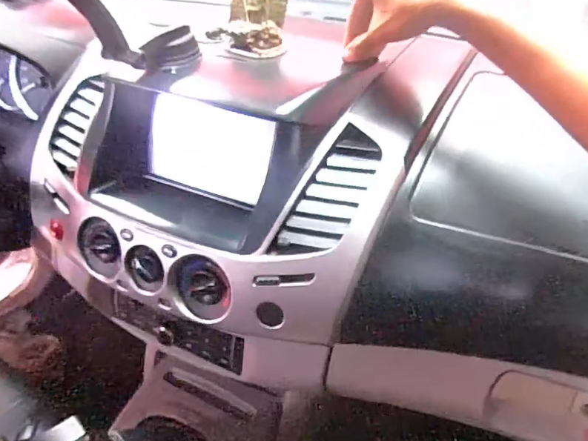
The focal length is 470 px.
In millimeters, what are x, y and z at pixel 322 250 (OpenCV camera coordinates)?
(26, 27, 418)

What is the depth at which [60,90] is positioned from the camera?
56.1cm

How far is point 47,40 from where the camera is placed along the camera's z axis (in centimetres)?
58.0

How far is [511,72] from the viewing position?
358 mm

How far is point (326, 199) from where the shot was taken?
0.427 m

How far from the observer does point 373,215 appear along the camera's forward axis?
40.9 cm

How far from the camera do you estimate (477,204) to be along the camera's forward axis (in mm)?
423

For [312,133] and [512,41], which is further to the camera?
[312,133]

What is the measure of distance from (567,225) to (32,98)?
0.732 metres

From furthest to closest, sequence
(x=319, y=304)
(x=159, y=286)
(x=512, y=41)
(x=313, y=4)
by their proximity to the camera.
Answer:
(x=313, y=4) > (x=159, y=286) > (x=319, y=304) > (x=512, y=41)

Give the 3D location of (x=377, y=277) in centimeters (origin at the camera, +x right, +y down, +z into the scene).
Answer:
(7.5, 5.1, 42.8)

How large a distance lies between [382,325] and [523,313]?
0.424ft

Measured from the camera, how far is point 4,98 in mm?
740

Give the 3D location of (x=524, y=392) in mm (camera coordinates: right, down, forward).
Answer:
(216, 161, 450)

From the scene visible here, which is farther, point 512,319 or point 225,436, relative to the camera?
point 225,436

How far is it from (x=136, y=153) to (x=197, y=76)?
131 millimetres

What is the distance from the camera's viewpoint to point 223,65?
1.887 feet

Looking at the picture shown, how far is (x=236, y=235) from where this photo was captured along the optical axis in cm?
44.0

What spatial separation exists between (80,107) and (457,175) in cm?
41.6

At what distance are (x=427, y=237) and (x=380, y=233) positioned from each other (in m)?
0.043

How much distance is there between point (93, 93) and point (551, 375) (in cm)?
56.3

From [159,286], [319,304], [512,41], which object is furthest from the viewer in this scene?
[159,286]

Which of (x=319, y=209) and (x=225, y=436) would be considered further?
(x=225, y=436)
